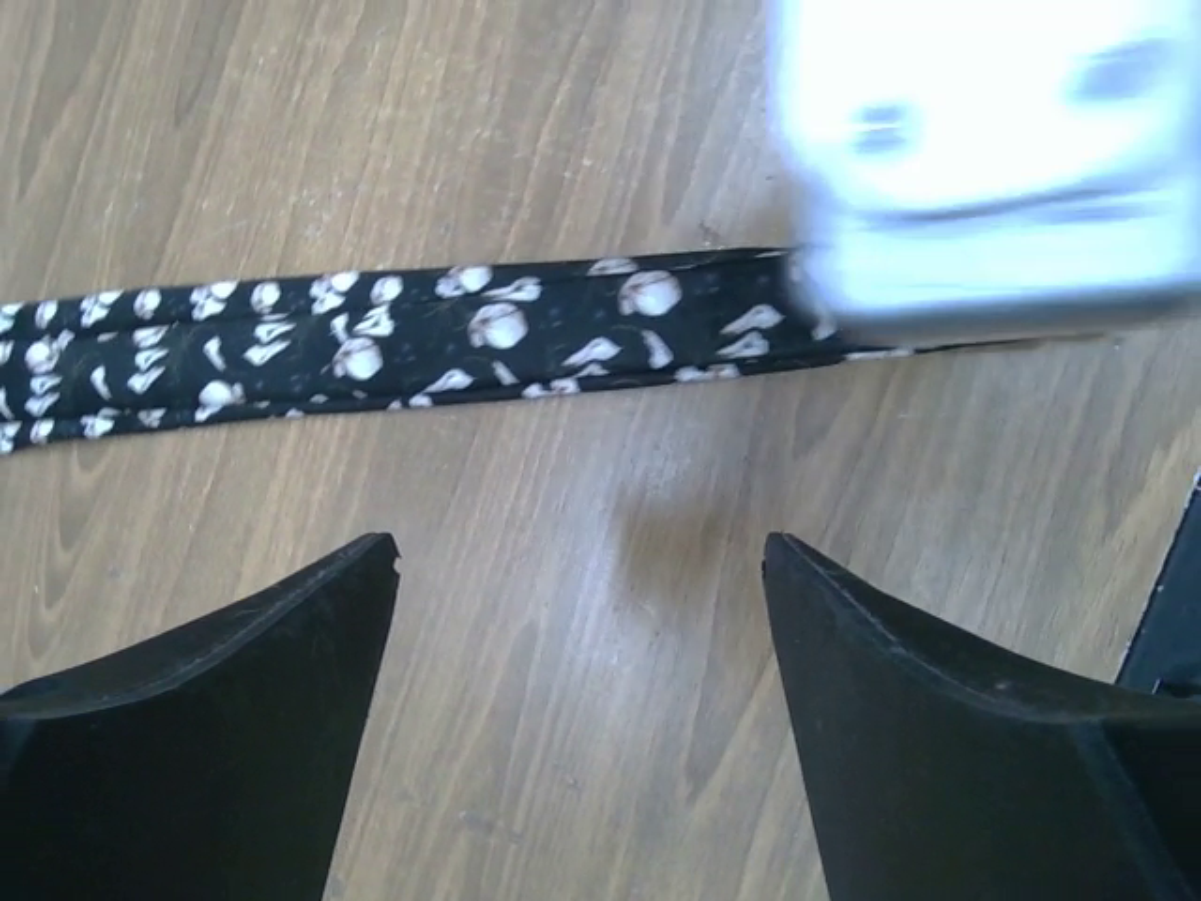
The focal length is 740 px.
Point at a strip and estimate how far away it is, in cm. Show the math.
Position in the image: (102, 365)
Edge pixels: (443, 270), (456, 402)
Size in pixels = √((456 − 443)² + (402 − 270)²) = 133 px
Physical size ≈ 5.0 cm
Distance from the camera = focal length × physical size / size in pixels = 740 × 5.0 / 133 = 27.8 cm
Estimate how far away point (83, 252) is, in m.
0.32
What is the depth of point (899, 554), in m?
0.23
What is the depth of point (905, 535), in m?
0.23
